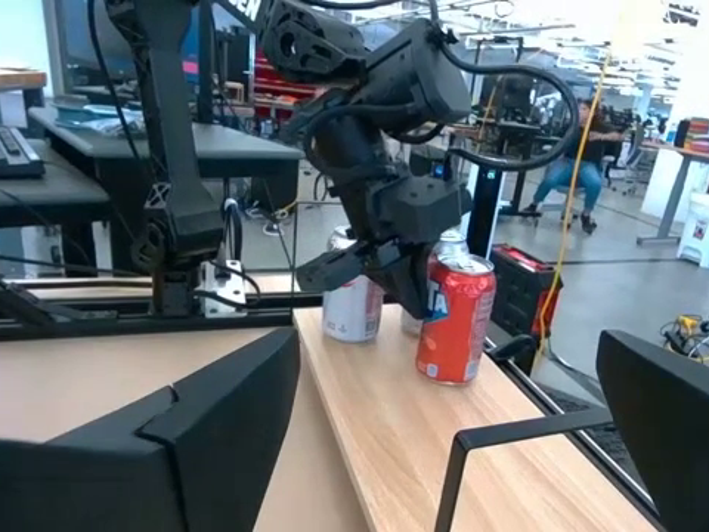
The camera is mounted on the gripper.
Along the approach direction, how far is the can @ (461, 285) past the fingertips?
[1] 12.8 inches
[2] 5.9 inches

1

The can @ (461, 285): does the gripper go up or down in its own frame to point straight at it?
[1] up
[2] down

2

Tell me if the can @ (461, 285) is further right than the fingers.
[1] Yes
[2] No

1

